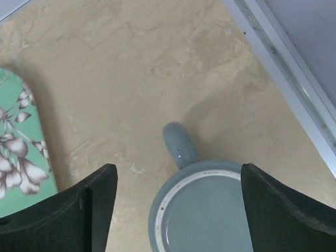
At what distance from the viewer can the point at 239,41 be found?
29.1 centimetres

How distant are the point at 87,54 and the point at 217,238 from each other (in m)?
0.223

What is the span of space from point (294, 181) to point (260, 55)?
133 mm

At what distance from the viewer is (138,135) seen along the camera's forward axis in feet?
0.980

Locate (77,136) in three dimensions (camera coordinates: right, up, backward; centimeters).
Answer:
(-9.6, -1.2, -30.6)

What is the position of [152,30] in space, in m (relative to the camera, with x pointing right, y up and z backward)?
(-0.016, 0.098, -0.301)

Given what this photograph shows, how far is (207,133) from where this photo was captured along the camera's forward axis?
29.1cm

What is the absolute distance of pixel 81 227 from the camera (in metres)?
0.097

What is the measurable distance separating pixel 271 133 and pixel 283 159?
29mm

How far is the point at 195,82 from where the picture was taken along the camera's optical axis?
29.4 centimetres

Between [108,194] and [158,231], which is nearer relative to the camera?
[108,194]

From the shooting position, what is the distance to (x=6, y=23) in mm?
319

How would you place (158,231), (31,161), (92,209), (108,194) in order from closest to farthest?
(92,209) → (108,194) → (158,231) → (31,161)

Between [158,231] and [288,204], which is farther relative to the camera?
[158,231]

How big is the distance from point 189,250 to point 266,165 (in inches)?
4.94

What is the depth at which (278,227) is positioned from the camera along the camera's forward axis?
90 millimetres

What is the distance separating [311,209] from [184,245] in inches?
5.66

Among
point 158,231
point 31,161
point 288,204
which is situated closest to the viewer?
point 288,204

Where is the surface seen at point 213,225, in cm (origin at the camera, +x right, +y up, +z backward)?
(3.4, -7.5, -20.8)

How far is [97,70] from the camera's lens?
0.306 m

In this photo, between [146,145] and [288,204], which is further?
[146,145]

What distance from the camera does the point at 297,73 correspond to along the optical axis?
28.9 centimetres

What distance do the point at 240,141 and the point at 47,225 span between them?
0.784 feet
